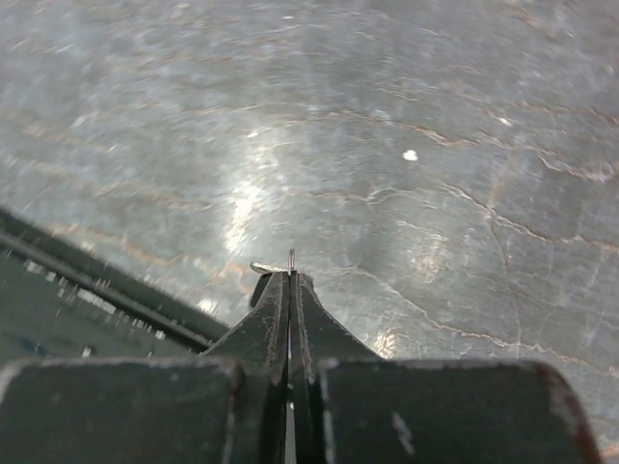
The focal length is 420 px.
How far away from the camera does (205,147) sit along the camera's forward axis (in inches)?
10.70

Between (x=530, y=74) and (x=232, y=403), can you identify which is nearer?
(x=232, y=403)

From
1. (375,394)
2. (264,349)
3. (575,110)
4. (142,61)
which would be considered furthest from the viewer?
(142,61)

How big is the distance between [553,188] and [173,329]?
25.8 centimetres

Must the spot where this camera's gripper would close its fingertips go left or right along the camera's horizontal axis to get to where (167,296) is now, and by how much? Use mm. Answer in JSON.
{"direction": "left", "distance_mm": 93}

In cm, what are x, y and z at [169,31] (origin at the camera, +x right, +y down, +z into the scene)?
(-9.1, -13.1, 26.8)

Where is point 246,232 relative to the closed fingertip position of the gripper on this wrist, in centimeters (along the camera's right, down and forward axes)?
(-3.4, -1.8, 12.4)

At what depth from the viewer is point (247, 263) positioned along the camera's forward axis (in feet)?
0.902

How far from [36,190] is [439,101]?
0.285m

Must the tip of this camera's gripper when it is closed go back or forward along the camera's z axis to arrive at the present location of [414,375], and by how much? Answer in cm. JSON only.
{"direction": "back", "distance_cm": 11.6}

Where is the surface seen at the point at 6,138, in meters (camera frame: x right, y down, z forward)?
(-0.224, -0.069, 0.297)

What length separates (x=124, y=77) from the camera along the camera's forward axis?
0.276 metres

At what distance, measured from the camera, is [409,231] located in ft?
0.837

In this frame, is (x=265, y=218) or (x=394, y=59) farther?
(x=265, y=218)

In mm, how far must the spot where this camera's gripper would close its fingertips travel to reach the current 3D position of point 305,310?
44

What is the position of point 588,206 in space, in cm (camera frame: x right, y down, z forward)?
(15.6, -1.4, 23.7)

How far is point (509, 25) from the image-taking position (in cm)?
23.5

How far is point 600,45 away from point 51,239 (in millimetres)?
371

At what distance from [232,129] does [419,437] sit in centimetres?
25.7

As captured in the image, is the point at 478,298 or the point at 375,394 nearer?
the point at 375,394

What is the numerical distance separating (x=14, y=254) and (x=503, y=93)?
355mm

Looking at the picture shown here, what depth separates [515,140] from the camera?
9.46 inches

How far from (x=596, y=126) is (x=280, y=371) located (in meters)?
0.245

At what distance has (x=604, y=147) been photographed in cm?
23.3

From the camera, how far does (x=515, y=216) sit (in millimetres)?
244

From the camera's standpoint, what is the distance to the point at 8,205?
11.94 inches

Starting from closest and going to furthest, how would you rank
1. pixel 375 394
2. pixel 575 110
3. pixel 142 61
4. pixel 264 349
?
1. pixel 375 394
2. pixel 264 349
3. pixel 575 110
4. pixel 142 61
